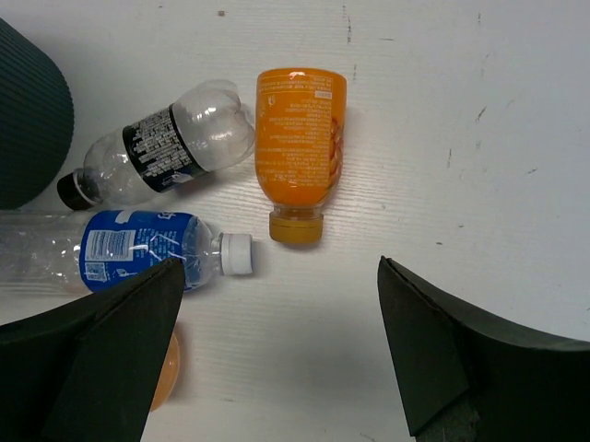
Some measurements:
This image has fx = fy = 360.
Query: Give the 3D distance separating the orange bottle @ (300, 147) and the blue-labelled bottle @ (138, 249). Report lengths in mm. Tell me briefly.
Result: 127 mm or so.
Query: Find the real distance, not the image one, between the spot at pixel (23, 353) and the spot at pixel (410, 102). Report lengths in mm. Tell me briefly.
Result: Approximately 296 mm.
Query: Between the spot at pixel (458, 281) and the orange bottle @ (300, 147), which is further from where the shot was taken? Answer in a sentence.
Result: It would be the spot at pixel (458, 281).
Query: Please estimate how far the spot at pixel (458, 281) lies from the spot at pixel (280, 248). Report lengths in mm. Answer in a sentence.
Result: It's about 142 mm.
